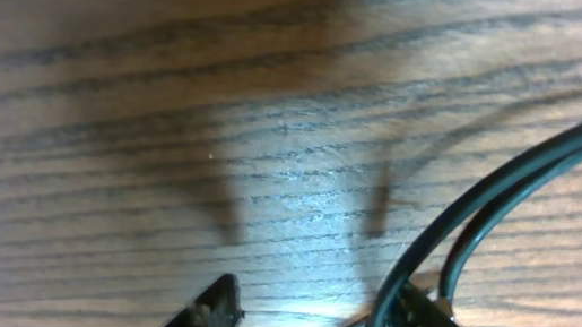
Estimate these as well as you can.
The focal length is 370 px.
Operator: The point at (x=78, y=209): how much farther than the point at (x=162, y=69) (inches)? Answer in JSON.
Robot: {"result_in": 0.9}
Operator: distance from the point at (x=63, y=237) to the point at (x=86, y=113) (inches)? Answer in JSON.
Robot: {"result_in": 1.6}
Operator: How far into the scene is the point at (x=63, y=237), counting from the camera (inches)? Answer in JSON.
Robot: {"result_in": 4.2}
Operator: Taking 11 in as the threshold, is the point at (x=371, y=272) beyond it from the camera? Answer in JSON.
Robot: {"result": false}
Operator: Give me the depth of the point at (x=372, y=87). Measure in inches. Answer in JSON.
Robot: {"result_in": 3.2}
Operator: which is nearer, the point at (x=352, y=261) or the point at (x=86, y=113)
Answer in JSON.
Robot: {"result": "point at (x=86, y=113)"}
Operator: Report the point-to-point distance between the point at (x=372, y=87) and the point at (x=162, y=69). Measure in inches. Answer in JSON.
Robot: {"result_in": 1.8}
